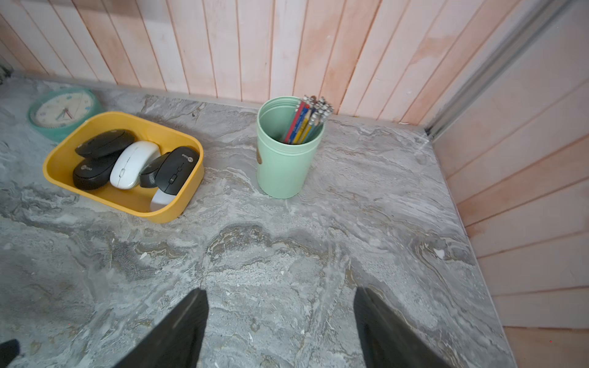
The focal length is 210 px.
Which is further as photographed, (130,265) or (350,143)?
(350,143)

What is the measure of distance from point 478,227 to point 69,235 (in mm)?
844

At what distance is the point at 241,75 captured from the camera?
535 mm

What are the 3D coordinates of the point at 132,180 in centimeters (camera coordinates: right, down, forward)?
(-28.5, -0.1, 39.2)

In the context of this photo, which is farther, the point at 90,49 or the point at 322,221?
the point at 90,49

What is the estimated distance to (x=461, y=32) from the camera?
0.434m

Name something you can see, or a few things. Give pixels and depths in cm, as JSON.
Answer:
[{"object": "pen cup", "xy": [283, 166], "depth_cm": 34.9}]

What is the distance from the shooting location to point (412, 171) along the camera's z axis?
0.514 metres

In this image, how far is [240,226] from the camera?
15.82 inches

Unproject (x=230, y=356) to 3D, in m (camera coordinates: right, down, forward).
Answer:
(-0.077, 0.242, 0.304)

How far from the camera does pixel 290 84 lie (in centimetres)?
54.9

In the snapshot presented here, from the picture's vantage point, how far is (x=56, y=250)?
35.0cm

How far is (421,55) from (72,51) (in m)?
0.862

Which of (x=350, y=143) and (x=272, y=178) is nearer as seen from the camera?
(x=272, y=178)

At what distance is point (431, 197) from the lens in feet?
1.584

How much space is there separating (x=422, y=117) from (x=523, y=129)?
217 millimetres

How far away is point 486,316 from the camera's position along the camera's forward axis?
0.368 meters
